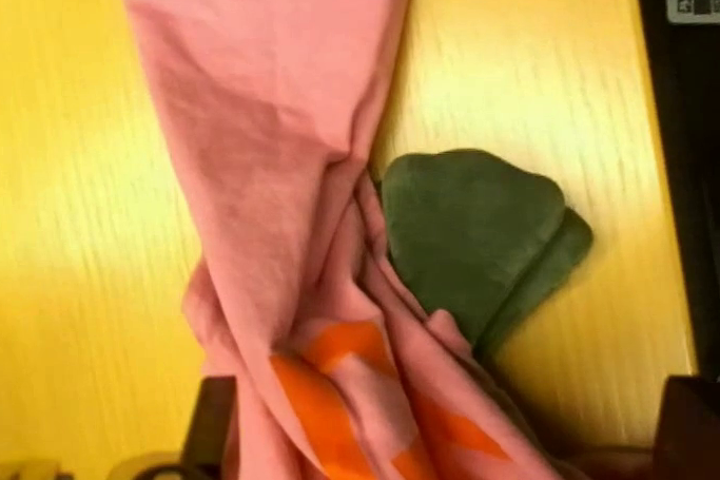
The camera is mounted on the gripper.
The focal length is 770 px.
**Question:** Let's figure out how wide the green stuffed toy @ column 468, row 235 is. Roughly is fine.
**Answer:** 78 millimetres.

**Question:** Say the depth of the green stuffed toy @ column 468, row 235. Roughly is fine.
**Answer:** 291 millimetres.

